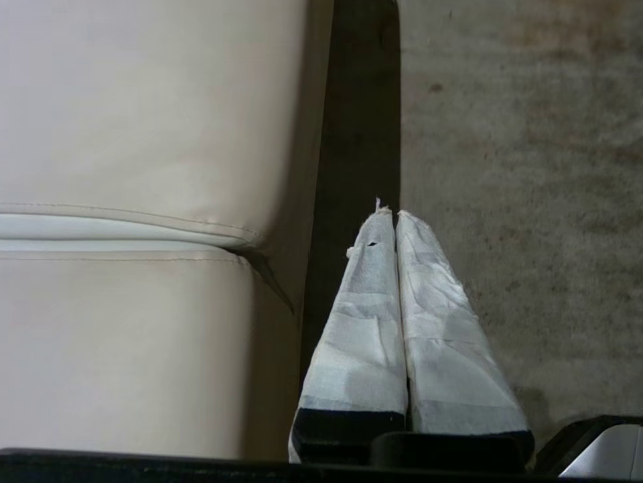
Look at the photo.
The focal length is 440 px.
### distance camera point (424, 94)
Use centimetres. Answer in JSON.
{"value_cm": 83.4}

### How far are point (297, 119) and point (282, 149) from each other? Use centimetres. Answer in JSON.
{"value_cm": 3.7}

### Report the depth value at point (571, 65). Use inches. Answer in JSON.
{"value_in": 32.7}

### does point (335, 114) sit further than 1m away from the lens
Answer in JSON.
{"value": false}

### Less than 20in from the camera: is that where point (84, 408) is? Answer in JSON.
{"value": true}

